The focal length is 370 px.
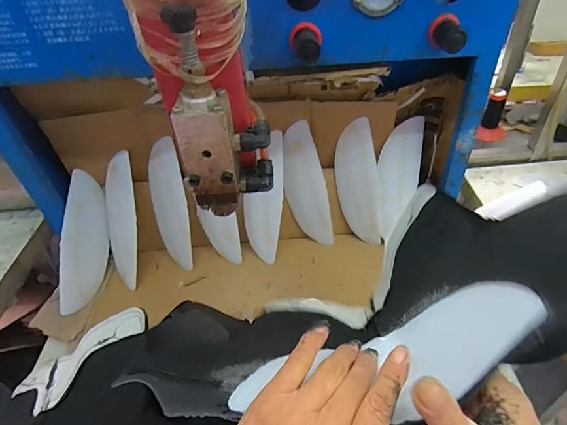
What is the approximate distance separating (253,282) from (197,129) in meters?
0.409

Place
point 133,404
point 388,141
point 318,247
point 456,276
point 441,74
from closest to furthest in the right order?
1. point 456,276
2. point 133,404
3. point 441,74
4. point 388,141
5. point 318,247

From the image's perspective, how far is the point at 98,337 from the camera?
1.399 ft

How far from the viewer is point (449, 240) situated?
291mm

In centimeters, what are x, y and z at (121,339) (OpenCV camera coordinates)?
(-17.5, 13.9, 41.6)

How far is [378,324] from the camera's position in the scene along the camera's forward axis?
314 mm

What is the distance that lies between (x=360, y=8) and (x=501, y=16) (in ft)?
0.550

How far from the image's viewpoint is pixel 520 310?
7.93 inches

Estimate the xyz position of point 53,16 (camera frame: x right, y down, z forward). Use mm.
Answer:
(-240, -206, 408)

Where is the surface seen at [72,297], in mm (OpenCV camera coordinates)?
(-330, 134, 608)

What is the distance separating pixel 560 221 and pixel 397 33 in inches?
12.08

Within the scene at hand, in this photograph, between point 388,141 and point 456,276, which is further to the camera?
point 388,141

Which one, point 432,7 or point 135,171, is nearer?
point 432,7

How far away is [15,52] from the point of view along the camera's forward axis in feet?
1.416

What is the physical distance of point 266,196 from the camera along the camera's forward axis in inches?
24.52

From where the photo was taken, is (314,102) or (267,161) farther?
(314,102)

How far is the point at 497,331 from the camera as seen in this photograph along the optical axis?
0.209 m

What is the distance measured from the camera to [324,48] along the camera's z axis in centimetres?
43.4

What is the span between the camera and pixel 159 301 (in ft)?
1.996

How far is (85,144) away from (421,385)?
0.570m

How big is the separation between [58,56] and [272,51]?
236 mm

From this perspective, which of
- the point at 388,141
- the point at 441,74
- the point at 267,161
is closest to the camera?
the point at 267,161

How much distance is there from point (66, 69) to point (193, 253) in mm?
333
